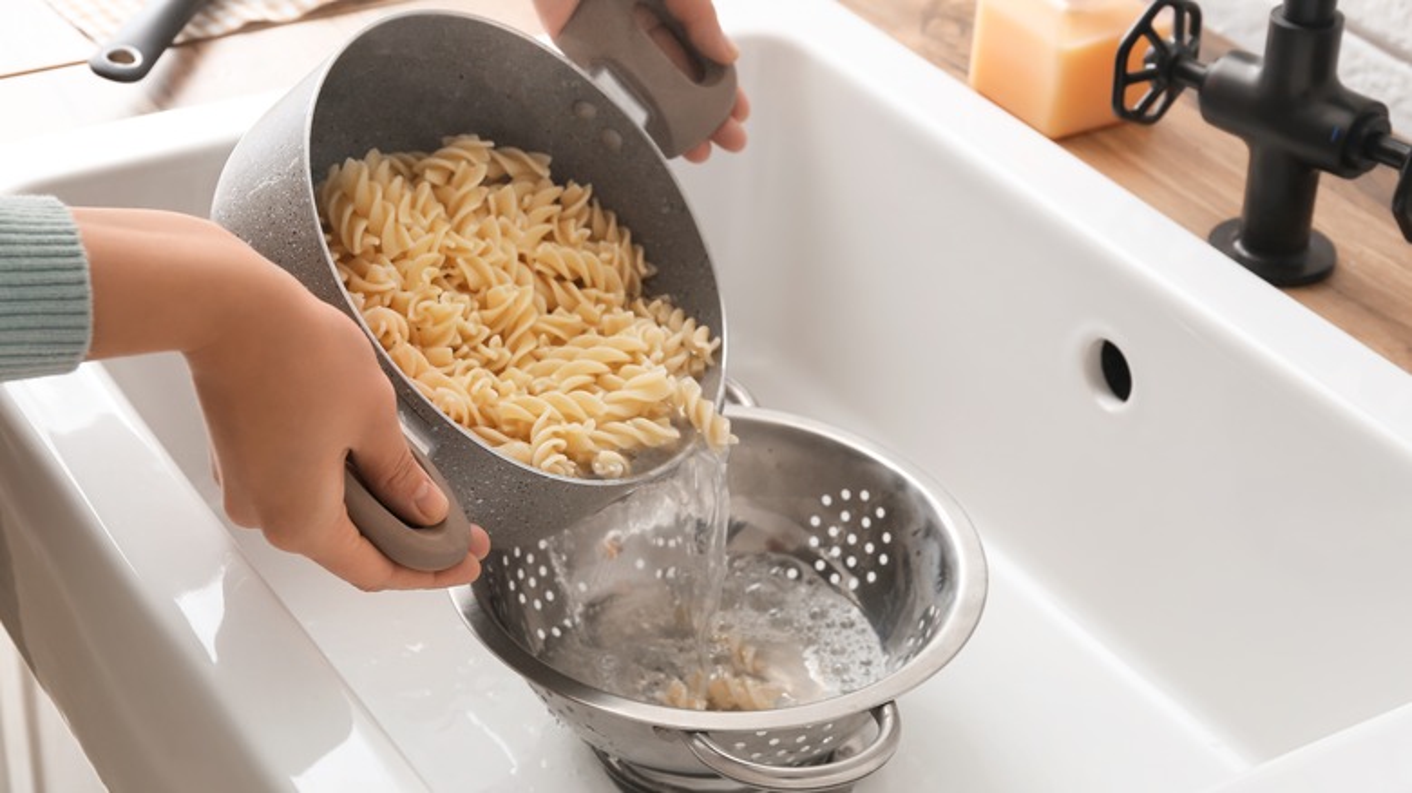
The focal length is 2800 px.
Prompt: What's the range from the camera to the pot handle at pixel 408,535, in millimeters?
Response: 1121 millimeters.

